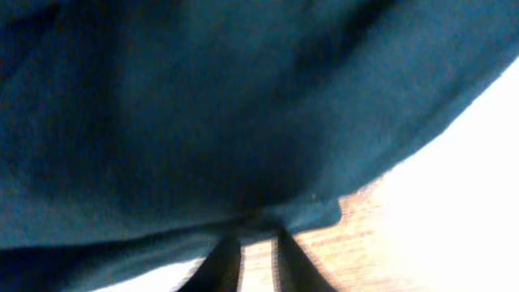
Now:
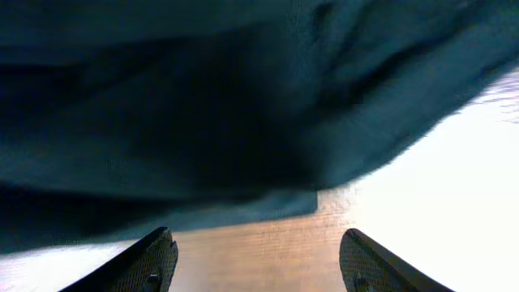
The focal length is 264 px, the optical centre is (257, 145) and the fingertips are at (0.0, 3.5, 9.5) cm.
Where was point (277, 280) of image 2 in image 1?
out of view
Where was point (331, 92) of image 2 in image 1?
[313, 41]
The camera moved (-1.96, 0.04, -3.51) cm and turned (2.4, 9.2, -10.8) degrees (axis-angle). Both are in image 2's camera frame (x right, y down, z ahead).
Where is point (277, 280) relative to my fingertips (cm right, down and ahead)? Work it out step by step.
In image 1: out of view, so can't triangulate
Estimated depth ≈ 15.3 cm
Right of the camera = (x - centre x) * depth / focal length = (277 - 257) * 15.3 / 264 = 1.2 cm
Down from the camera = (y - centre y) * depth / focal length = (280 - 145) * 15.3 / 264 = 7.8 cm
From the fingertips = (right, down, depth) - fingertips = (1.2, 7.8, 15.3) - (0.0, 3.5, 9.5) = (1.2, 4.3, 5.8) cm
Between the fingers? no
